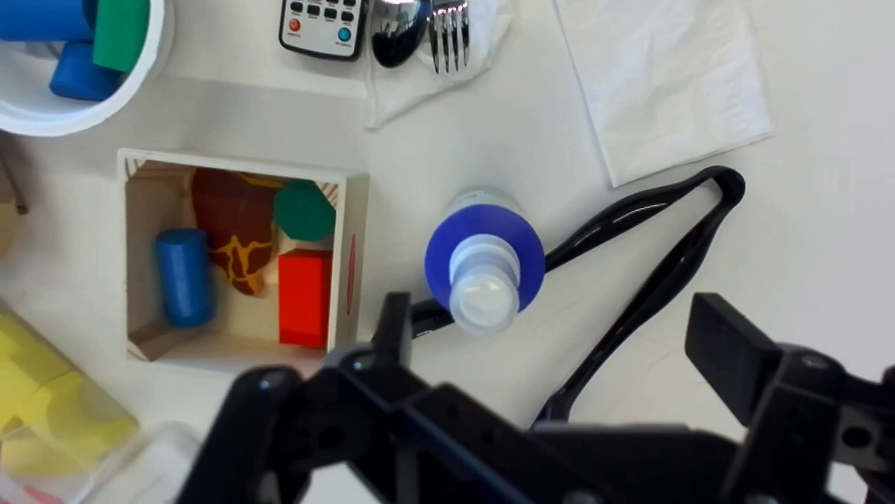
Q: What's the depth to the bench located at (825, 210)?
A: It's roughly 0.342 metres from the lens.
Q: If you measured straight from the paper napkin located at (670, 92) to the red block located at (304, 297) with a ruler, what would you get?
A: roughly 0.272 metres
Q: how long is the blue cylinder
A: Estimated 0.067 metres.
